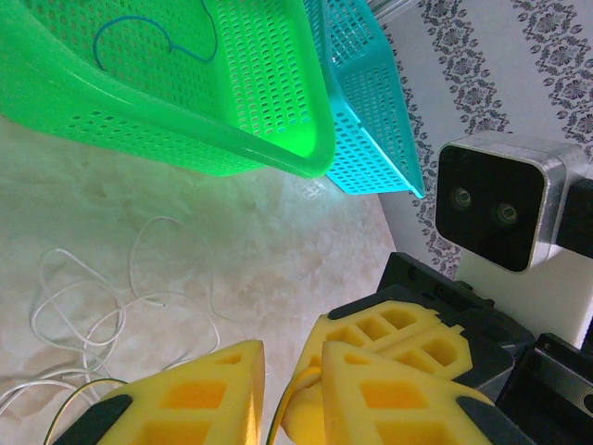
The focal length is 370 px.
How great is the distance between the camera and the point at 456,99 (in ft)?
2.195

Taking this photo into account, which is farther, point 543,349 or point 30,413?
point 30,413

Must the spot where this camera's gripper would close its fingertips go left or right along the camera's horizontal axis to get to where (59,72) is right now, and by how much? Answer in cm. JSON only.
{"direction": "left", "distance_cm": 8.4}

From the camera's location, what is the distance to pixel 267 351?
309 mm

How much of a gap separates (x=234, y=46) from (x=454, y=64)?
48.3 cm

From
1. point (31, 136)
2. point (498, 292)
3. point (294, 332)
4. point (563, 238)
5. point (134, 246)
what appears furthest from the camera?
point (294, 332)

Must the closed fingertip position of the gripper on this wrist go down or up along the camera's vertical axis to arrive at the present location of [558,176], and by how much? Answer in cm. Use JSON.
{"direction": "up", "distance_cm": 4.9}

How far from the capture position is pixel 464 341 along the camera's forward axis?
120 millimetres

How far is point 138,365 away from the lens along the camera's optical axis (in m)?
0.216

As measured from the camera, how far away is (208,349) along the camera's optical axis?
0.856ft

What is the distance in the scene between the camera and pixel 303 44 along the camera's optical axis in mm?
335

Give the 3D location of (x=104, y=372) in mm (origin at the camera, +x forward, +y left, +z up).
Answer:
(199, 103, -81)

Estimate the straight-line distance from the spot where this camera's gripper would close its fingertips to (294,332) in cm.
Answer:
26.3

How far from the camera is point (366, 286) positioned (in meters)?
0.513

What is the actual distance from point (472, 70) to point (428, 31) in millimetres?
116

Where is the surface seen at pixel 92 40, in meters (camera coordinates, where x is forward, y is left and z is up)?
(0.255, 0.140, 0.131)

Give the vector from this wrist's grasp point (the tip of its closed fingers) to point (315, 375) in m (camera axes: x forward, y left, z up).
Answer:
(0.017, -0.007, -0.012)

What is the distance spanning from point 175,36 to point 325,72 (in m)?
0.142

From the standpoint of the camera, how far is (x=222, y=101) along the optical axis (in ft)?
1.163

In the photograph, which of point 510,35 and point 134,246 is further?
point 510,35

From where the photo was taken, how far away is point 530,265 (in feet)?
0.399

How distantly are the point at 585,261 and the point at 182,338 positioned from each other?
222mm

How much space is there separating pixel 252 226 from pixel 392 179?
0.718ft

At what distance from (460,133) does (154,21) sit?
562 millimetres

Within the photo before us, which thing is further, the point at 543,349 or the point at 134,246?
the point at 134,246

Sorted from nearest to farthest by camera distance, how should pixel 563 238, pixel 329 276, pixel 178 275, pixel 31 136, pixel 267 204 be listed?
pixel 563 238 < pixel 31 136 < pixel 178 275 < pixel 267 204 < pixel 329 276

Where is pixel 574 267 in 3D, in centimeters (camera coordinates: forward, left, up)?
(12.3, -9.7, -1.4)
